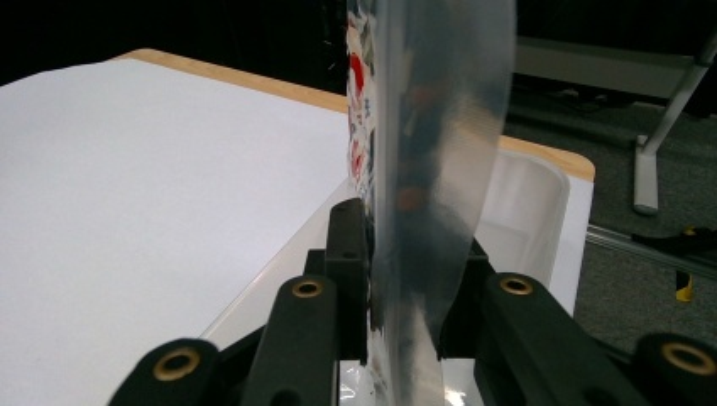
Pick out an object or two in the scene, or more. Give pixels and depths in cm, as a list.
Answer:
- tub (530, 198): 25.7 cm
- bag (428, 127): 5.4 cm

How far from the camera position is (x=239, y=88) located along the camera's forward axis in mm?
518

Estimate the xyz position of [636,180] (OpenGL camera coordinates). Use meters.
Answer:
(1.026, 0.083, -1.343)

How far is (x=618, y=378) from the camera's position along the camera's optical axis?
0.161 ft

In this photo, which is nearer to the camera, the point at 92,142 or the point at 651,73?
the point at 92,142

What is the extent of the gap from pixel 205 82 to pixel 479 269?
0.559 metres

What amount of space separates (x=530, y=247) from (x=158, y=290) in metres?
0.281

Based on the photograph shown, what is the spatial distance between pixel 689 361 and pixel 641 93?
1739 millimetres

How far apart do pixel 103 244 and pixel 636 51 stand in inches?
67.99

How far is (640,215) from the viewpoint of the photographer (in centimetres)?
125.4

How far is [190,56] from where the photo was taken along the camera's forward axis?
1.476 metres

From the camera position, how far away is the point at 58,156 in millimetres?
402

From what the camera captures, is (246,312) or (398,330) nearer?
(398,330)

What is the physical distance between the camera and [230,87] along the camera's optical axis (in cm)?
52.5

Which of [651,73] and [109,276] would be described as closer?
[109,276]

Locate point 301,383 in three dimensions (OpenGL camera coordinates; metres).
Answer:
(-0.008, -0.024, -0.049)

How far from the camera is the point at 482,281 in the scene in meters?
0.077

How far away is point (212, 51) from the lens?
150.8cm
